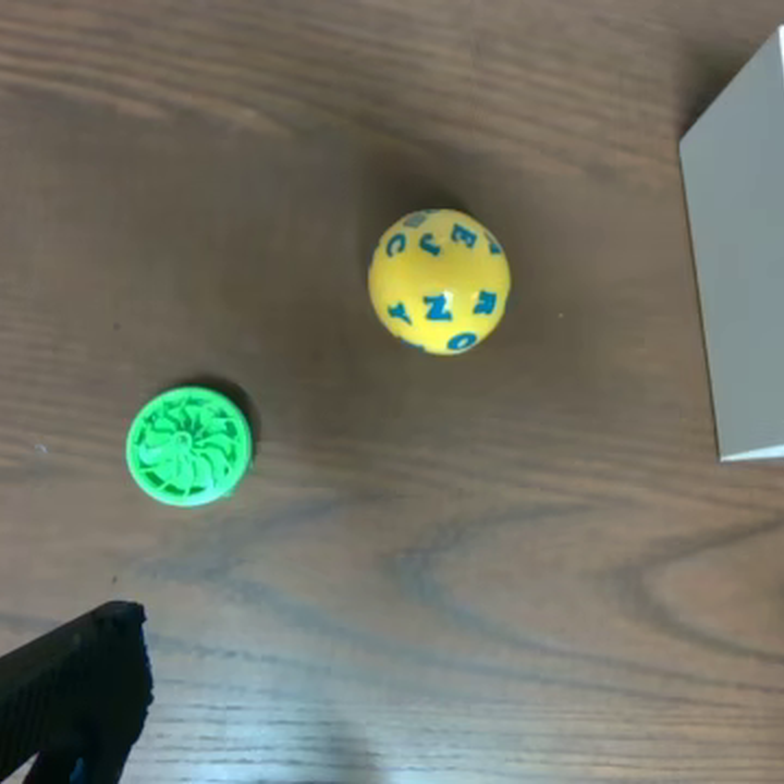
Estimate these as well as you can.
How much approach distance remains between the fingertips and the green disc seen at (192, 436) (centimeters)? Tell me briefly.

19.5 centimetres forward.

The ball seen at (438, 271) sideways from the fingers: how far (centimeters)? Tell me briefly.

Best guess: 1.5 centimetres to the left.

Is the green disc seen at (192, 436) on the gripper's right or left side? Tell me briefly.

Pretty sure it's left.

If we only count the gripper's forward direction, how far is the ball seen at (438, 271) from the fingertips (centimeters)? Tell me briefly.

22.2 centimetres.

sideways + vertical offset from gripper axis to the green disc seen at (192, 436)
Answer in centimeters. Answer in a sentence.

Move the gripper 12.2 centimetres to the left and 7.9 centimetres down.

